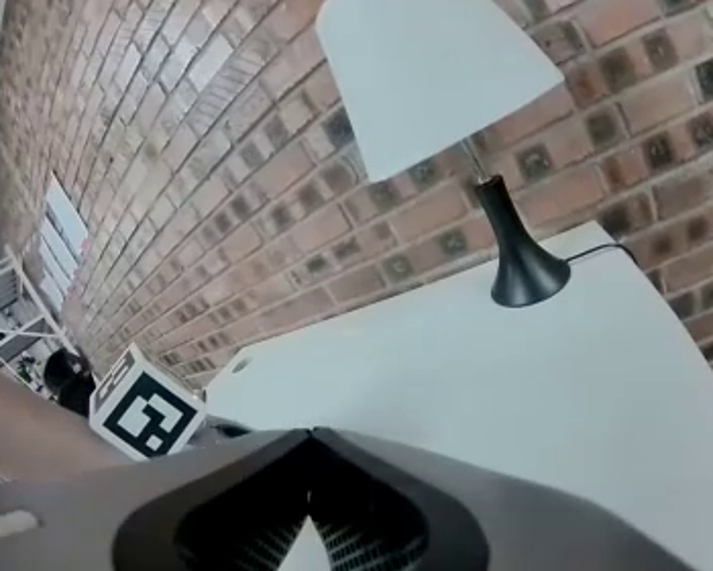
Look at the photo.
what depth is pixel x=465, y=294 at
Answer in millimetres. 429 mm
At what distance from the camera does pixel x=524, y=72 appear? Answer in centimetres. 19.4 cm
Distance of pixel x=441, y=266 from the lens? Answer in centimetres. 50.4 cm
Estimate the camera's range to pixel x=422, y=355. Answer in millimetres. 363 mm
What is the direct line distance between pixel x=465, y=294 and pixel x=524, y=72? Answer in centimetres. 29.1 cm
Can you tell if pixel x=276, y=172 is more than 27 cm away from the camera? yes
